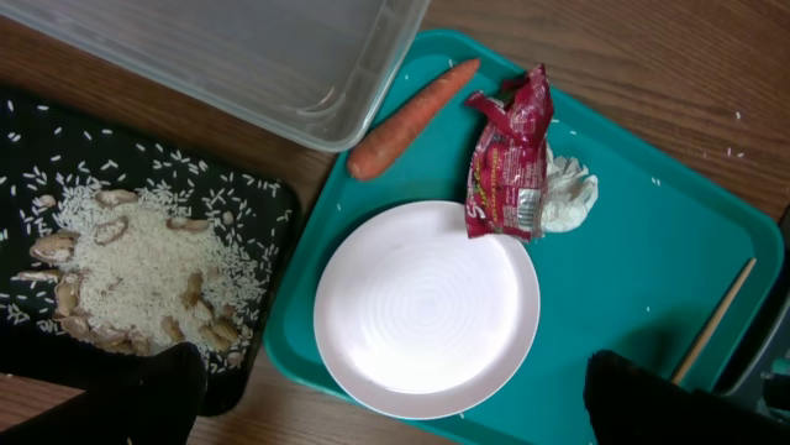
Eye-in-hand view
For this image, determine the depth of the black tray at 42,356. Use meters. A rough figure will do.
Roughly 0.30 m
For this image, determine the depth of the plate at 426,315. Use meters. A rough figure will do.
Roughly 0.34 m
For alignment with the black tray at 42,356, what lateral step should the arm take, in meters? A rough figure will do.
Left by 0.26 m
does the gripper need to shift left to line up with the plate at 426,315
Answer yes or no.
No
